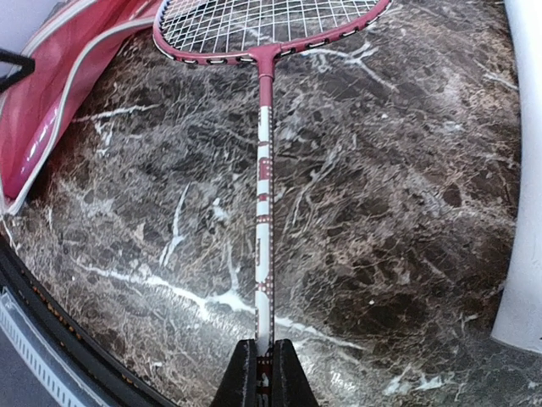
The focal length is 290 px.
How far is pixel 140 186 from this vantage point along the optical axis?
0.823 ft

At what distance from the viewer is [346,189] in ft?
0.66

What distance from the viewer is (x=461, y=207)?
0.17 m

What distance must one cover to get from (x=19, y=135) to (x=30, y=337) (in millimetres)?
250

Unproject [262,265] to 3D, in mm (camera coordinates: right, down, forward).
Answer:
(0, 21, 99)

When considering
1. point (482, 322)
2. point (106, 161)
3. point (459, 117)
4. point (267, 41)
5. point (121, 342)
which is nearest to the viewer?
point (482, 322)

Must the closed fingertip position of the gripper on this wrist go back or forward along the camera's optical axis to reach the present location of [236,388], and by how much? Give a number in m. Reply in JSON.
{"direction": "back", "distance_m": 0.030}

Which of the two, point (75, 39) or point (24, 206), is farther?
point (24, 206)

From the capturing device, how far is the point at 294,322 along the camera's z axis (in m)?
0.19

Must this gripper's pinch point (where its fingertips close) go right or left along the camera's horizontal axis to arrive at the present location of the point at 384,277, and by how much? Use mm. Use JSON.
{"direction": "right", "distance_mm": 81}

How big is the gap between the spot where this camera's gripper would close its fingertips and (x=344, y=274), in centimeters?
11.0

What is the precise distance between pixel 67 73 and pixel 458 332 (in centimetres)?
45.5

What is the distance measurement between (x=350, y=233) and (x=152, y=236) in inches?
6.35

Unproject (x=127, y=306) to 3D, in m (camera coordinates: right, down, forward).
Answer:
(-0.122, 0.092, 0.230)

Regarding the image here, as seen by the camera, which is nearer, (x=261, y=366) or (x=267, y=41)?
(x=261, y=366)

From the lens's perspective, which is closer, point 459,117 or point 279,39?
point 459,117

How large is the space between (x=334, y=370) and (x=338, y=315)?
4.0 centimetres

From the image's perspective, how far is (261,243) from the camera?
10.1 cm

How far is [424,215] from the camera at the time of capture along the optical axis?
0.18m

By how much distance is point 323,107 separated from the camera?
217mm

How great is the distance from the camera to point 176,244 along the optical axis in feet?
0.75

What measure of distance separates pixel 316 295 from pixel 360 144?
0.370ft

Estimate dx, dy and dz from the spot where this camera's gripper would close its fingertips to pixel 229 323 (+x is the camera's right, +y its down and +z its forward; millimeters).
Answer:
(-25, 37, 109)

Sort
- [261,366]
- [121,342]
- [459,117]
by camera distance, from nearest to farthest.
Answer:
1. [261,366]
2. [459,117]
3. [121,342]

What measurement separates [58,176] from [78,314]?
166 millimetres

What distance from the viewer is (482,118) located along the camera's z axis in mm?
179

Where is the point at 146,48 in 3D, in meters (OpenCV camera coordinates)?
(-0.138, -0.184, 0.293)
